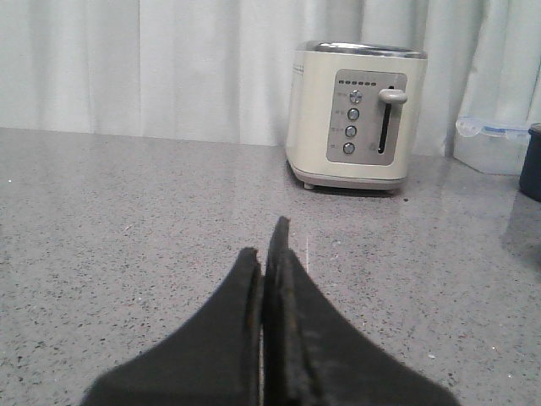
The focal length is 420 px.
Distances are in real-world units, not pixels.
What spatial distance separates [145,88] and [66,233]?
0.409 m

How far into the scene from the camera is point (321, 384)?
0.055m

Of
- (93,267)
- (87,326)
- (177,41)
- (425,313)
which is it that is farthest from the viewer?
(177,41)

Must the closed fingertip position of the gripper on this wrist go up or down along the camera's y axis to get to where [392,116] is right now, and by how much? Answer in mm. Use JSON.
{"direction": "up", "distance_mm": 114}

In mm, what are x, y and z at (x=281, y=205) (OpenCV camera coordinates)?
(12, 22, 475)

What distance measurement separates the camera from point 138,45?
0.701 metres

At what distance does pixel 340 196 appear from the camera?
518mm

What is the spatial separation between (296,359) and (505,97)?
0.844 metres

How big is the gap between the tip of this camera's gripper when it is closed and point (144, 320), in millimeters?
177

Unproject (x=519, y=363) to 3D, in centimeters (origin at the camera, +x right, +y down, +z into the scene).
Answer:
(14.9, 10.6, 25.2)

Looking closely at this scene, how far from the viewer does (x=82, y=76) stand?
2.346ft

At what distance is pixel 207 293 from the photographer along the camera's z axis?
299mm

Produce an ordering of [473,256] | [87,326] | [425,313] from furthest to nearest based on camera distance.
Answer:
[473,256]
[425,313]
[87,326]

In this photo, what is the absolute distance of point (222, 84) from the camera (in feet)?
2.391

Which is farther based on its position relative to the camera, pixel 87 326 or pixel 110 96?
pixel 110 96

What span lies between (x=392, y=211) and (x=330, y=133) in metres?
0.116

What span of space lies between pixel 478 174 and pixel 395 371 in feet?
2.237

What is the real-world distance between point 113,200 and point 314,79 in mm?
264

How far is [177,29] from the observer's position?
0.694 meters

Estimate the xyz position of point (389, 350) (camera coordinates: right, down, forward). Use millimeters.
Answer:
(72, 100, 255)

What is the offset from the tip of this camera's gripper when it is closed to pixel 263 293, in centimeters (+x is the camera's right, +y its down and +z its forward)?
(-0.1, -0.8, -2.1)

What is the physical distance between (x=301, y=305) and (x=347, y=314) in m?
0.220

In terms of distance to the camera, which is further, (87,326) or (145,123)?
(145,123)

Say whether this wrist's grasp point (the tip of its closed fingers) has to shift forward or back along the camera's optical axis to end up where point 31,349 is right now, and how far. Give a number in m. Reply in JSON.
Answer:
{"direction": "forward", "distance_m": 0.120}

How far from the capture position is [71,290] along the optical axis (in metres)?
0.292

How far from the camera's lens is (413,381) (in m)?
0.058

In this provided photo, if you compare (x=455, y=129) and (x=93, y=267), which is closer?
(x=93, y=267)
